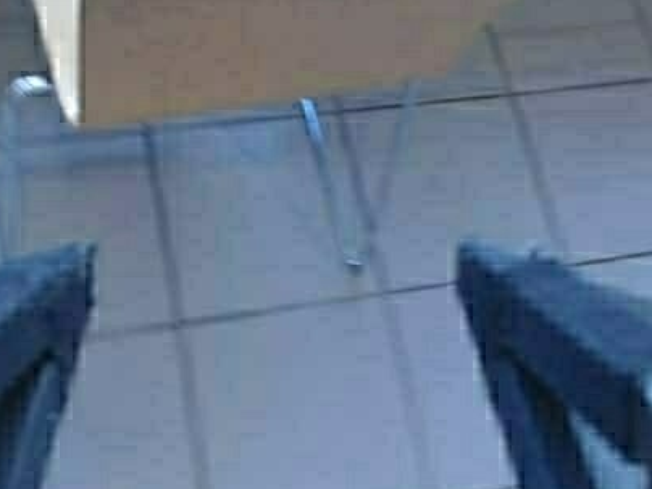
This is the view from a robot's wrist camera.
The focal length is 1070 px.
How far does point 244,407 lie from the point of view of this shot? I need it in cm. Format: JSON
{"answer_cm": 129}
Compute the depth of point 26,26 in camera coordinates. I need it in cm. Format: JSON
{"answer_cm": 141}
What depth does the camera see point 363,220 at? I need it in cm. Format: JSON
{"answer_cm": 143}
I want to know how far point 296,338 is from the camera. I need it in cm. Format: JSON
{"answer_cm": 134}
